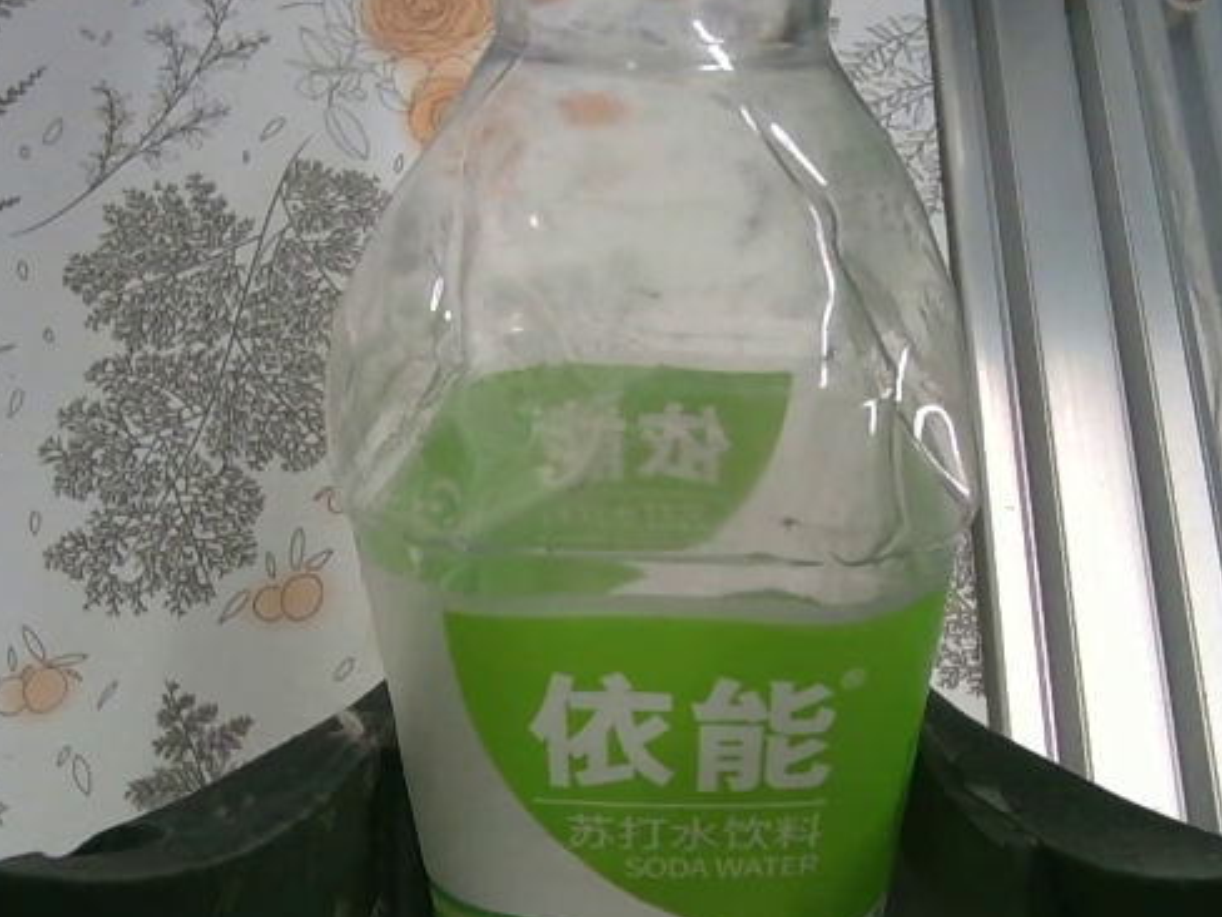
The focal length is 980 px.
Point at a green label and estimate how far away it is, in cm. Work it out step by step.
Position in the image: (717, 762)
Edge pixels: (507, 781), (910, 766)
Apparent size = √((910 − 507)² + (781 − 766)²) = 403 px
True size ≈ 3.7 cm
Depth = focal length × true size / apparent size = 980 × 3.7 / 403 = 9.0 cm
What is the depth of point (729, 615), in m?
0.076
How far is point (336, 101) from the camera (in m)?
0.274
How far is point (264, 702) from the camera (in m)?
0.222
